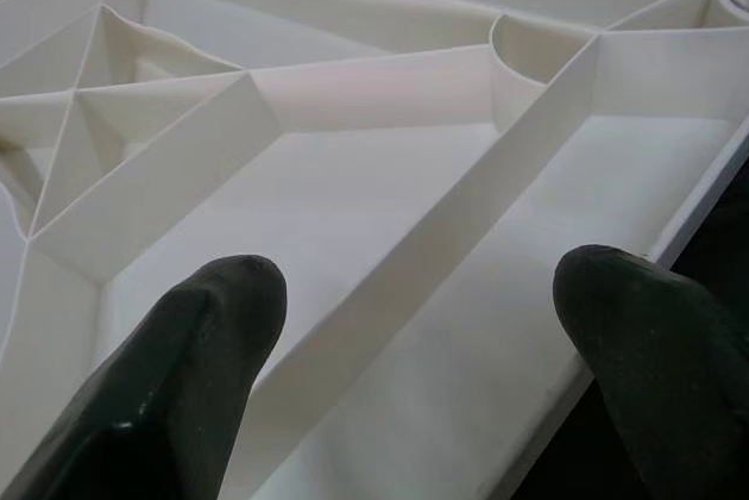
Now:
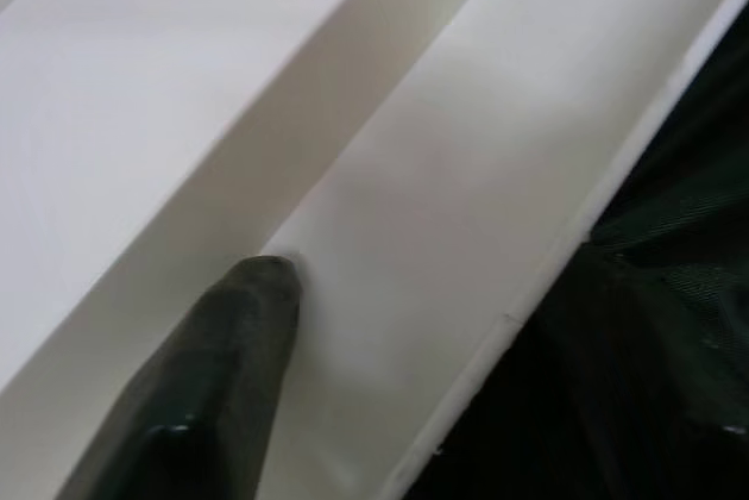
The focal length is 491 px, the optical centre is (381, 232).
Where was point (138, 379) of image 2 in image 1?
on the gripper
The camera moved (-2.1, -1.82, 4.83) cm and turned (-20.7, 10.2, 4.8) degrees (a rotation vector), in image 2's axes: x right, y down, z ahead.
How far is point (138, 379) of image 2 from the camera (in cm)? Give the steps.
Same point in image 1: it moves with the camera, so can't triangulate
Depth by eye ≈ 6.1 cm
